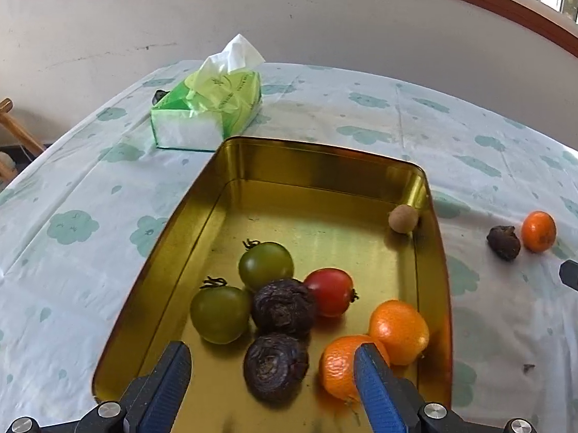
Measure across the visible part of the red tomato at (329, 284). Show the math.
Physical size ≈ 3.1 cm
Edges: (321, 268), (343, 313)
Apparent size = sqrt((343 - 321)^2 + (313 - 268)^2) = 50 px
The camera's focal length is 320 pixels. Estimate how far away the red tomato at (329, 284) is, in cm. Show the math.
Depth = focal length * physical size / apparent size = 320 * 3.1 / 50 = 19.8 cm
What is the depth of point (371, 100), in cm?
43.6
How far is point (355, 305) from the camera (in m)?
0.216
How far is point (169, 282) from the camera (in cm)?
21.1
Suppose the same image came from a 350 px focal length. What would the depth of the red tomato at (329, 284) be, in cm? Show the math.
Depth = focal length * physical size / apparent size = 350 * 3.1 / 50 = 21.7 cm
